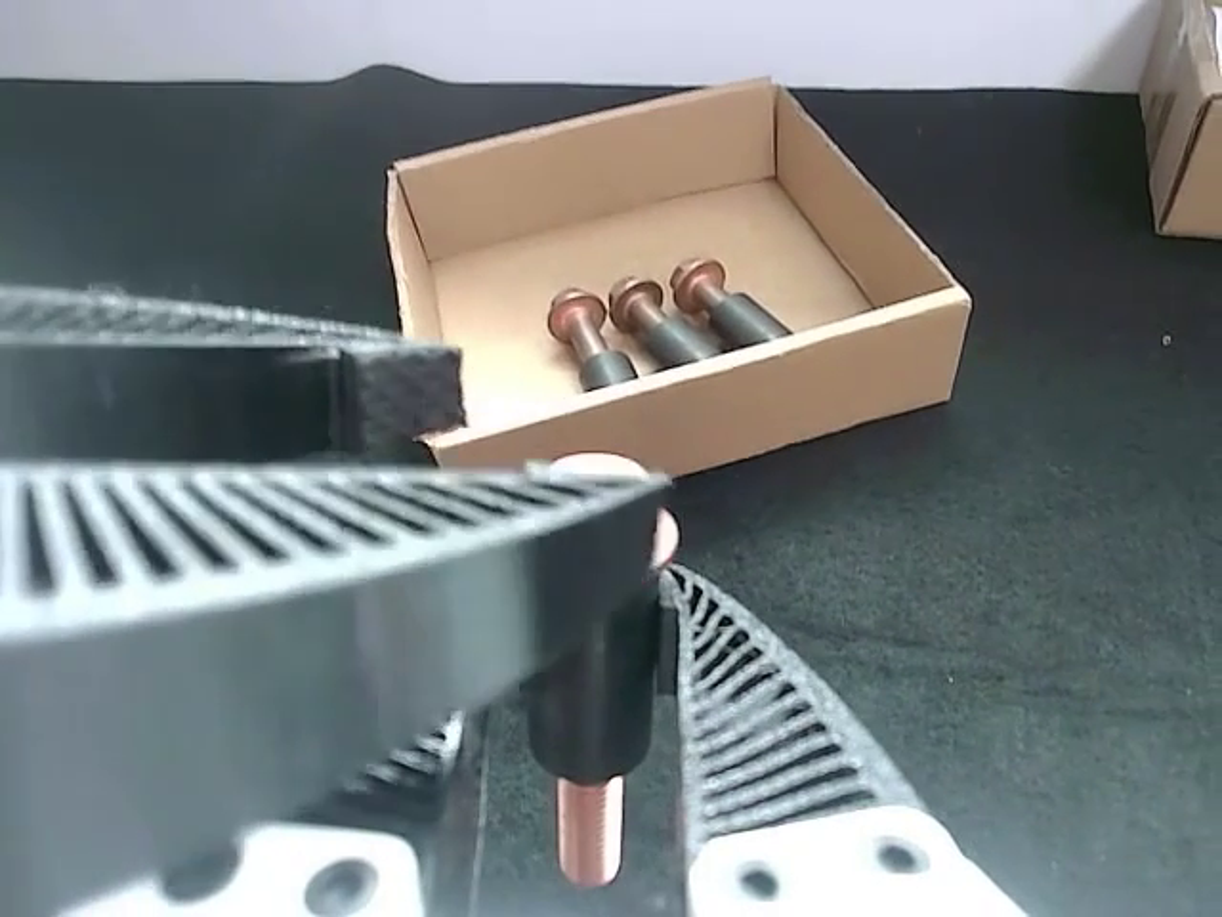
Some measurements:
The width across the copper bolt @ (579,314) works out to 0.8 in.
distance from the cardboard box @ (722,172) to the copper bolt @ (579,314) is roughly 4.1 in
Measured from the camera, the copper bolt @ (579,314) is 12.5 in away.
